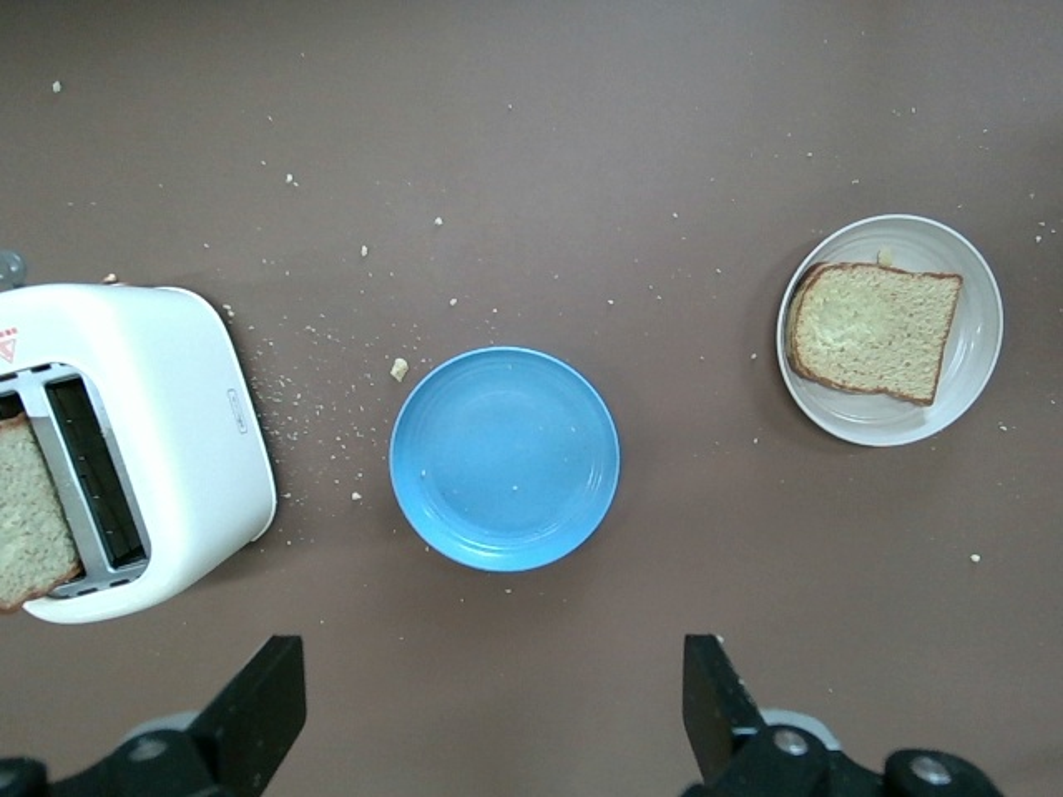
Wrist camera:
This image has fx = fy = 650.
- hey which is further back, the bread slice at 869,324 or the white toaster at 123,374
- the bread slice
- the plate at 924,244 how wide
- 19.2 centimeters
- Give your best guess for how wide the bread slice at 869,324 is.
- 13.7 centimeters
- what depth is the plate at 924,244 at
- 54.9 centimeters
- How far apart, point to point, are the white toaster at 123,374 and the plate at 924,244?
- 62.4 centimeters
